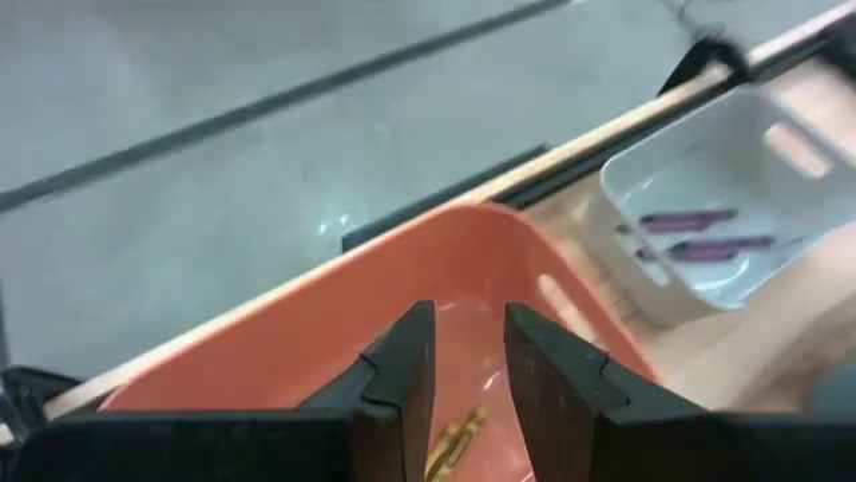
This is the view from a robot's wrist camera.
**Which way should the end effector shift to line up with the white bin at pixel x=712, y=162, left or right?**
Right

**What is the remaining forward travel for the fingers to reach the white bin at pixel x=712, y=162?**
33.7 cm

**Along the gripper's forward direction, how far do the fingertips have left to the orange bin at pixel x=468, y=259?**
19.2 cm

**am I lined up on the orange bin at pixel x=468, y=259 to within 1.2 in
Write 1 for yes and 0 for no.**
0

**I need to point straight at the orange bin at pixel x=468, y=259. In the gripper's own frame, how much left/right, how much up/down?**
Right by 1.5 cm, down by 6.0 cm

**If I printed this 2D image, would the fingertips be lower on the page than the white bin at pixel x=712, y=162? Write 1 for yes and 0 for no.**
1

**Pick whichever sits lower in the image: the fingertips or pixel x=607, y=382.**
Pixel x=607, y=382

